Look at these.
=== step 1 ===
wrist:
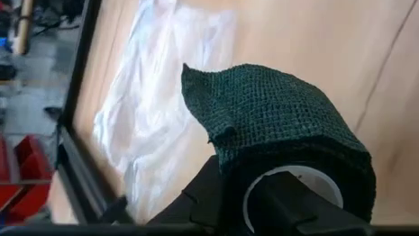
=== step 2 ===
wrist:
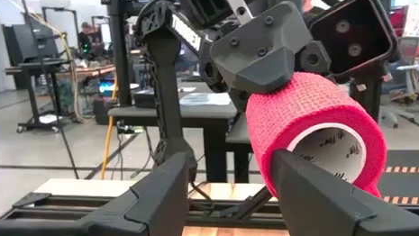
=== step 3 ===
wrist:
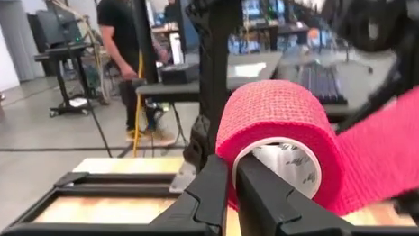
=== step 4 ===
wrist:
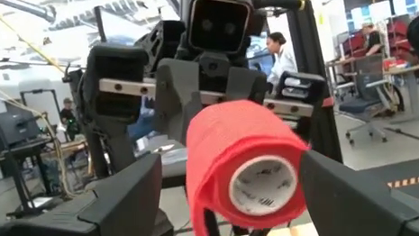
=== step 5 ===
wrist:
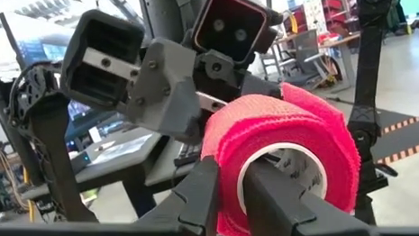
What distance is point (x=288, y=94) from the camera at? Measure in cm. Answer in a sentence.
The image puts point (x=288, y=94) at a depth of 12.8 cm.
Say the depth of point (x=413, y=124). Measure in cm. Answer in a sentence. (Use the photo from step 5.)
Seen from the camera, point (x=413, y=124) lies at a depth of 289.1 cm.
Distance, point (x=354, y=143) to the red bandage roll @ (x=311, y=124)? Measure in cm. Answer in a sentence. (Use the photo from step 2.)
Measured point to point, point (x=354, y=143) and the red bandage roll @ (x=311, y=124) are 1.7 cm apart.
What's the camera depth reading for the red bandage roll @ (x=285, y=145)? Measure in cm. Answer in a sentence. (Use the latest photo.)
Relative to the camera, the red bandage roll @ (x=285, y=145) sits at a depth of 9.8 cm.
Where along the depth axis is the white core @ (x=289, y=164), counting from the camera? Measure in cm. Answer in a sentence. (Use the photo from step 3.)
Looking through the camera, the white core @ (x=289, y=164) is about 10.4 cm away.
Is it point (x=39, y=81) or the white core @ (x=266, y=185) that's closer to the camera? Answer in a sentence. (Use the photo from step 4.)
Of point (x=39, y=81) and the white core @ (x=266, y=185), the shallower in depth is the white core @ (x=266, y=185).
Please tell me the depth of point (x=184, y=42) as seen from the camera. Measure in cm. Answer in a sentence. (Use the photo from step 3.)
Along the camera's viewing axis, point (x=184, y=42) is 87.6 cm out.
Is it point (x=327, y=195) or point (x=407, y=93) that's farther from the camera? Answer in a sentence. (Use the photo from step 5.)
Seen from the camera, of point (x=327, y=195) and point (x=407, y=93) the further one is point (x=407, y=93).
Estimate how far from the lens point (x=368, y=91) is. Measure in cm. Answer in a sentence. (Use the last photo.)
Looking through the camera, point (x=368, y=91) is about 58.6 cm away.
